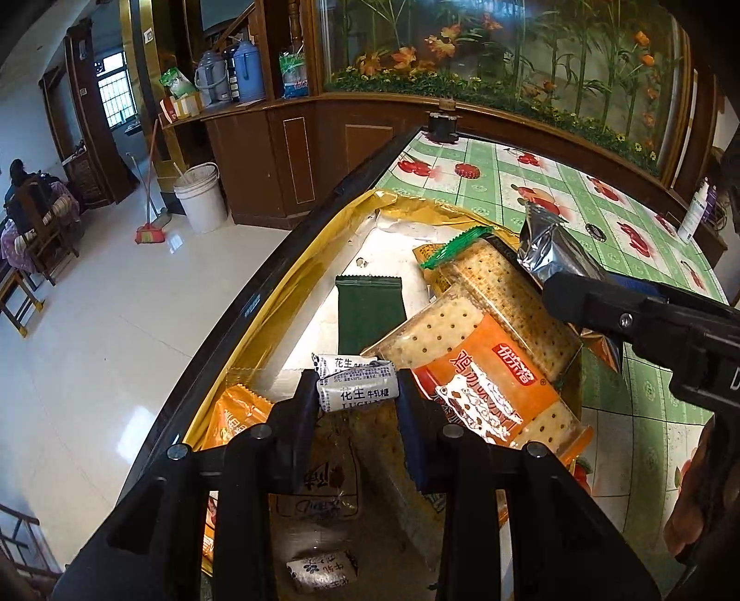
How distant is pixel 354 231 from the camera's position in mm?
233

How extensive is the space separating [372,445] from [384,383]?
1.29 inches

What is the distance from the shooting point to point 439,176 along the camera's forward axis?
372 millimetres

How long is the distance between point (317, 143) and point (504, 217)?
1.243m

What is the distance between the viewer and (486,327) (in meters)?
0.130

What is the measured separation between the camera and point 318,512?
3.95 inches

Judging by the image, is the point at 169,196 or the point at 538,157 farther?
the point at 169,196

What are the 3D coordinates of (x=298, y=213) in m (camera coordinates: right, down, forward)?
(-0.325, -0.504, 1.522)

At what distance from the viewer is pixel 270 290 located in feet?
0.758

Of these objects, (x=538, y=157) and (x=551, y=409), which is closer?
(x=551, y=409)

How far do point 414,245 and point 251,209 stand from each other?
1521 millimetres

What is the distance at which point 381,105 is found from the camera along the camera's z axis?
1026 mm

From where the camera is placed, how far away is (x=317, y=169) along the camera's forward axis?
1377 millimetres

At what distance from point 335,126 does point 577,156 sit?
1135mm

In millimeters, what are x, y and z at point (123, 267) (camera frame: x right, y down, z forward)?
(-1638, -250, 1506)

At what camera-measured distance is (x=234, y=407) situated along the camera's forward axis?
0.391 feet

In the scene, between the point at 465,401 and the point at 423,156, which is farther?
the point at 423,156

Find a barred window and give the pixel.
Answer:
(116, 88)
